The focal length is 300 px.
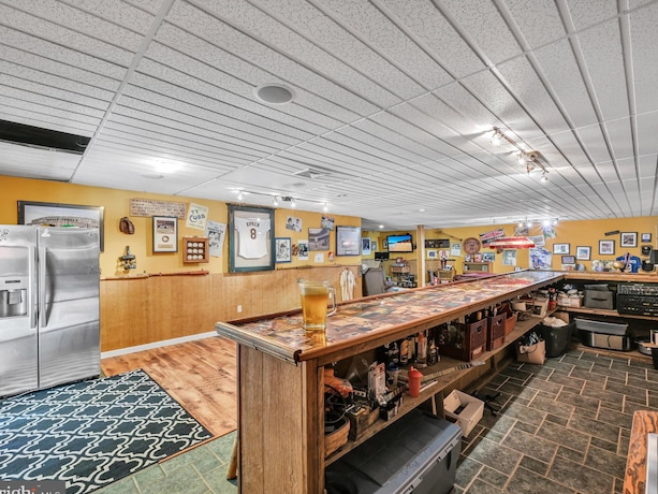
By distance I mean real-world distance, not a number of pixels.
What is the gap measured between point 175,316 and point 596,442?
5476mm

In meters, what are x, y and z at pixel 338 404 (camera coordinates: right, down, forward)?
(0.05, 0.76, 1.45)

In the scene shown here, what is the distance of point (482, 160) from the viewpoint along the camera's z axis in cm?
327

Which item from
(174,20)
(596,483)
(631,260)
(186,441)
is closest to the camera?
(174,20)

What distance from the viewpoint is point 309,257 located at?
7.35 metres

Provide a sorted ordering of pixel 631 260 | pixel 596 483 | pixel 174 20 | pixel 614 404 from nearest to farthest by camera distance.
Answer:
pixel 174 20, pixel 596 483, pixel 614 404, pixel 631 260

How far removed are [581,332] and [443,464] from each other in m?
4.11

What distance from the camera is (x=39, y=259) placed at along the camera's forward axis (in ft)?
11.1

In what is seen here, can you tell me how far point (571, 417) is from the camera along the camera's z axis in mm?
2696

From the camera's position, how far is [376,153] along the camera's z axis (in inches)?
119

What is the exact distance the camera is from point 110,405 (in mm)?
3072

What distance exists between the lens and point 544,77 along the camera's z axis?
1.71 meters

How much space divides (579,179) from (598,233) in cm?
741

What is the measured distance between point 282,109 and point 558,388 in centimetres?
387

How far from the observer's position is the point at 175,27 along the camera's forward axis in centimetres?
128

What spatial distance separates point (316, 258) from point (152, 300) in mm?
3692

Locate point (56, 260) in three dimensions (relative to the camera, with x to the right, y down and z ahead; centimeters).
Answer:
(-318, 16, 349)

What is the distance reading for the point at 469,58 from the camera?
153 cm

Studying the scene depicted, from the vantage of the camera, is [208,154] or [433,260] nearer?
[208,154]

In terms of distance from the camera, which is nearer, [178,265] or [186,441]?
[186,441]

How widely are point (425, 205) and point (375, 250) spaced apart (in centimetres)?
914

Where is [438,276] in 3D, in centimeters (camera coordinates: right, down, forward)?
(452, 123, 1260)
